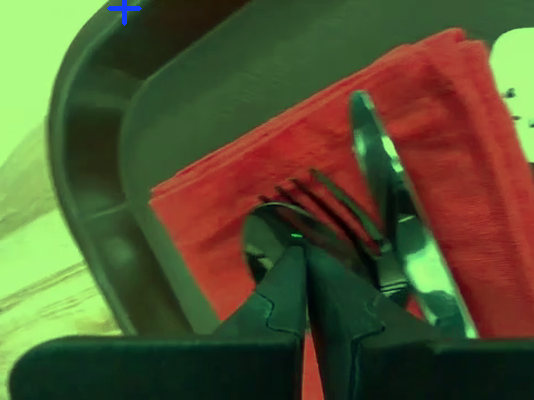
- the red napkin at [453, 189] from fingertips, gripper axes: 4.2 cm to the right, then 2.3 cm up, then 0.4 cm forward.
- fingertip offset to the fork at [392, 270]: 2.8 cm to the right, then 0.7 cm down, then 0.8 cm forward.
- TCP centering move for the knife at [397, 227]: 2.9 cm to the right, then 0.8 cm up.
